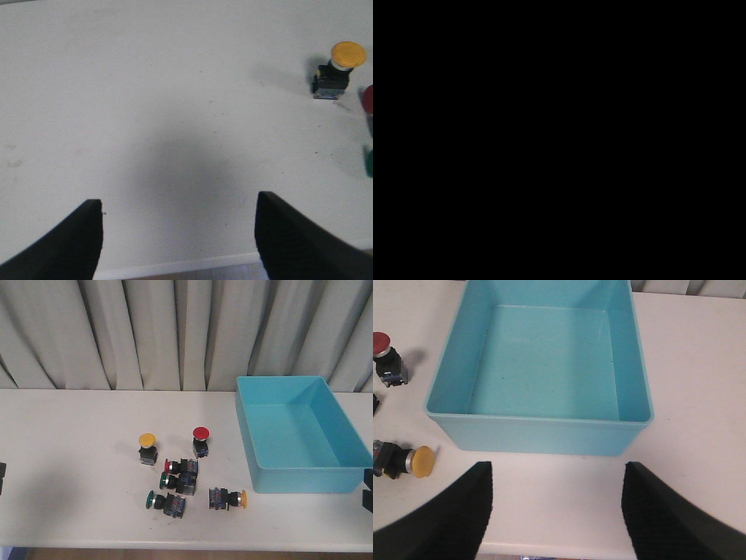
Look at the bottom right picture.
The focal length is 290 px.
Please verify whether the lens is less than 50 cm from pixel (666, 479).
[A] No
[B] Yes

[B] Yes

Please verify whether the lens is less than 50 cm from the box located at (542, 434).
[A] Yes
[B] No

[A] Yes

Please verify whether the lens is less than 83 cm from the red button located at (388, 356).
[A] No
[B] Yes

[B] Yes

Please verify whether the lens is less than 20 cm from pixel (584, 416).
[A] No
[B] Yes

[A] No

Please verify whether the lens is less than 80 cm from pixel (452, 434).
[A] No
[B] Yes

[B] Yes

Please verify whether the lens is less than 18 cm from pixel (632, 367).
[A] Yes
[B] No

[B] No

